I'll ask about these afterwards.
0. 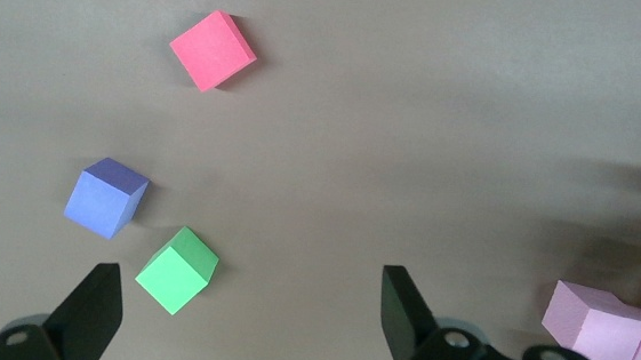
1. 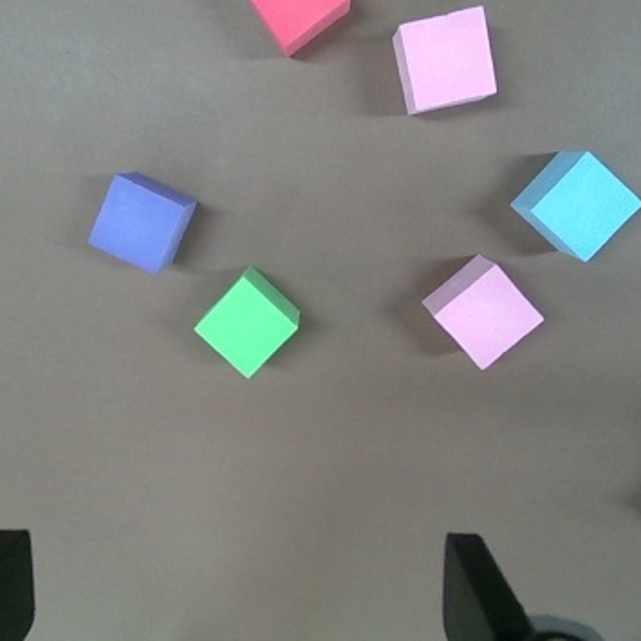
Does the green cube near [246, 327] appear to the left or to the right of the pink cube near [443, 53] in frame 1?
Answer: left
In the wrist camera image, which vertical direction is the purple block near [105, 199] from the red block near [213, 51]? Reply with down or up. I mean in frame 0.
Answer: down
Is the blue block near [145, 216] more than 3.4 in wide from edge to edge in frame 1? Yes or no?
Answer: no
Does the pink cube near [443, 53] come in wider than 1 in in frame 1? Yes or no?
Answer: yes
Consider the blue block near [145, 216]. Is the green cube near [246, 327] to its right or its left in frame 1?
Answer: right
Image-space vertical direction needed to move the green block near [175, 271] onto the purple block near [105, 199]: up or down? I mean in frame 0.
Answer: up
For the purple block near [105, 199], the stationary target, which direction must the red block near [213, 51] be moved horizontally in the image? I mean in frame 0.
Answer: left
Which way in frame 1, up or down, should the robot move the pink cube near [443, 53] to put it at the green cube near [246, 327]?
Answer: down
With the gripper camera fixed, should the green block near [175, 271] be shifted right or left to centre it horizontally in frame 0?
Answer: right
